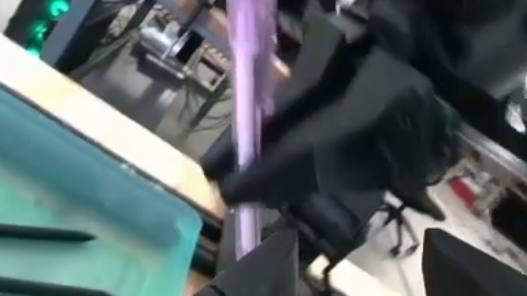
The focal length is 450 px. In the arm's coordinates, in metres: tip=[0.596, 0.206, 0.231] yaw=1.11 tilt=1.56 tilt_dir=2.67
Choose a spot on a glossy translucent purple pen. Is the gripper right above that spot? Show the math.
Glossy translucent purple pen: at (247, 140)
Going straight down, the gripper lands: below the image
Offset right in the image ≈ -0.038 m
Offset up in the image ≈ 0.059 m
Image right, in the arm's axes = (cos(yaw), sin(yaw)) = (cos(1.11), sin(1.11)) = (0.445, 0.896)
Image up, in the arm's axes = (-sin(yaw), cos(yaw)) = (-0.896, 0.445)
Move = offset right · image right + offset up · image up = -0.038 · (0.445, 0.896) + 0.059 · (-0.896, 0.445) = (-0.070, -0.008) m
Target = tip + move = (0.596, 0.206) + (-0.070, -0.008) = (0.526, 0.198) m
Length of the move = √((-0.070)² + (-0.008)²) = 0.070 m
Lined up (within 0.02 m)? 0.070 ≥ 0.02, so no
